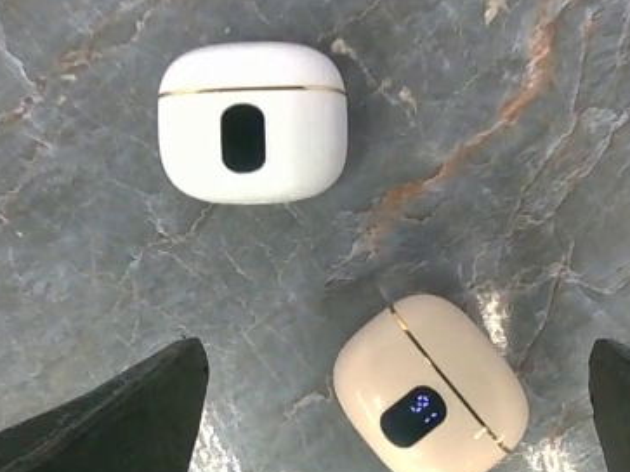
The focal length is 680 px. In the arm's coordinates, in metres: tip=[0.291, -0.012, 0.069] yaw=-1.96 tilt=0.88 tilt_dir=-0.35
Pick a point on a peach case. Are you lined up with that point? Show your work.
Peach case: pixel (429, 393)
Where the gripper would land if lowered vertically: (403, 339)
Offset right in the image: about 0.007 m
Offset up in the image: about -0.014 m
Image right, in the arm's axes = (cos(yaw), sin(yaw)) = (cos(-1.96), sin(-1.96)) = (-0.379, -0.925)
Image up, in the arm's axes = (-sin(yaw), cos(yaw)) = (0.925, -0.379)
Move = offset right * image right + offset up * image up = 0.007 * (-0.379, -0.925) + (-0.014) * (0.925, -0.379) = (-0.016, -0.001) m
Goal = tip + move = (0.291, -0.012) + (-0.016, -0.001) = (0.275, -0.013) m
Distance to move = sqrt((-0.016)^2 + (-0.001)^2) = 0.016 m
Lined up (within 0.02 m)? 0.016 < 0.02, so yes
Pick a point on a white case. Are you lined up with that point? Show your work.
White case: pixel (254, 124)
Where the gripper would land if lowered vertically: (403, 339)
Offset right in the image: about -0.040 m
Offset up in the image: about 0.059 m
Image right, in the arm's axes = (cos(yaw), sin(yaw)) = (cos(-1.96), sin(-1.96)) = (-0.379, -0.925)
Image up, in the arm's axes = (-sin(yaw), cos(yaw)) = (0.925, -0.379)
Move = offset right * image right + offset up * image up = -0.040 * (-0.379, -0.925) + 0.059 * (0.925, -0.379) = (0.070, 0.015) m
Goal = tip + move = (0.291, -0.012) + (0.070, 0.015) = (0.361, 0.003) m
Distance to move = sqrt(0.070^2 + 0.015^2) = 0.072 m
Lined up (within 0.02 m)? 0.072 >= 0.02, so no
